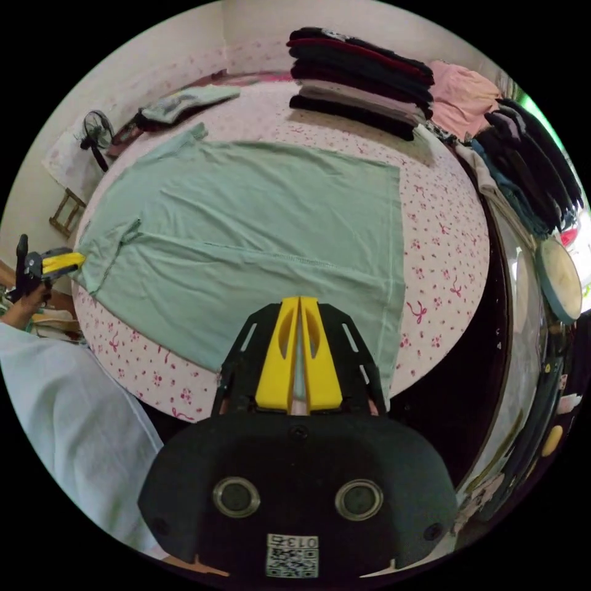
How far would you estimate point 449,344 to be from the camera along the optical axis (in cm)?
17.4

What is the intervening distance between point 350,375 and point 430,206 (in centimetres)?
33.5

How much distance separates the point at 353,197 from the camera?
8.66 inches

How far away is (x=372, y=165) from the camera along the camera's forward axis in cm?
24.4

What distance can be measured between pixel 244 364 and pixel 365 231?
0.211m

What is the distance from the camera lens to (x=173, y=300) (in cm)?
18.5

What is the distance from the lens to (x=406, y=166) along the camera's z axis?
0.252 m

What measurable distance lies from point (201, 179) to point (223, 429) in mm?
346

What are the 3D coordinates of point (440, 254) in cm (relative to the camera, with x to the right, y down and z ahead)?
(22.0, -7.1, 20.4)

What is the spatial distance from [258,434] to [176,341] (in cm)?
18.4

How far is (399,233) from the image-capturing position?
0.686ft

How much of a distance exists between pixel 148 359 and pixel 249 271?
17.8 cm

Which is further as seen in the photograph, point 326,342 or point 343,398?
point 326,342

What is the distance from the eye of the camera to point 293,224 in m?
0.203

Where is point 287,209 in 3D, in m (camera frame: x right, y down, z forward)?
(-0.012, -0.120, 0.209)

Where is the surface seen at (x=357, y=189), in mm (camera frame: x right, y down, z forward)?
(95, -171, 226)

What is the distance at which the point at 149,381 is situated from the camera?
0.161 meters

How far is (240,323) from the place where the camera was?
0.586 ft

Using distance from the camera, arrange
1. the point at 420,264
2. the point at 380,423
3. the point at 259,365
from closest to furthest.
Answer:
the point at 380,423 → the point at 259,365 → the point at 420,264

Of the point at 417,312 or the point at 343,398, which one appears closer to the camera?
the point at 343,398

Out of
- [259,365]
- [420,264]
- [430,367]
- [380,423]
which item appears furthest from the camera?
[420,264]

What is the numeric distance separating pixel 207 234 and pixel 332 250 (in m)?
0.165

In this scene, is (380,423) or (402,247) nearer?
(380,423)
